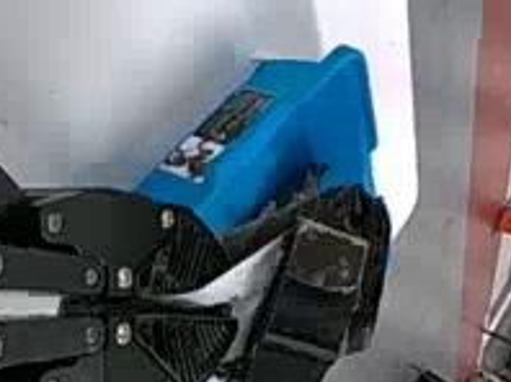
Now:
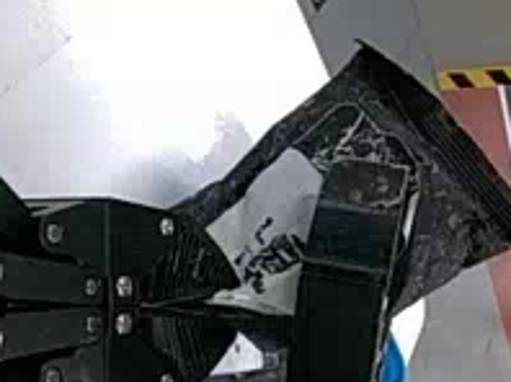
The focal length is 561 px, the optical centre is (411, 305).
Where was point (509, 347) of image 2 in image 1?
[466, 225]
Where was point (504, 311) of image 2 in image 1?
[473, 190]
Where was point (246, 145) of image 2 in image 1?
[308, 16]
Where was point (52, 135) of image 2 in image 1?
out of view
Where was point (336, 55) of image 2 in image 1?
out of view
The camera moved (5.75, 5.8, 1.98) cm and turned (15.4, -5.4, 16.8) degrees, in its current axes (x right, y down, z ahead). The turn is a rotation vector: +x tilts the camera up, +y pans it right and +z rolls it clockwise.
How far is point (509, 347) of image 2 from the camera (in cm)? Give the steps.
Same point in image 1: (466, 225)
Lens distortion: small
Without the rotation = (466, 225) rotated by (-15.4, 5.4, -16.8) degrees = (515, 354)
Parallax in y = 354 - 347 = 7 px, too small to triangulate
Estimated depth: about 420.8 cm
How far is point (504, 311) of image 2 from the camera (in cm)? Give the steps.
Same point in image 1: (473, 190)
Lens distortion: small
Without the rotation = (473, 190) rotated by (-15.4, 5.4, -16.8) degrees = (511, 319)
Parallax in y = 319 - 311 = 8 px, too small to triangulate
Estimated depth: about 400.1 cm
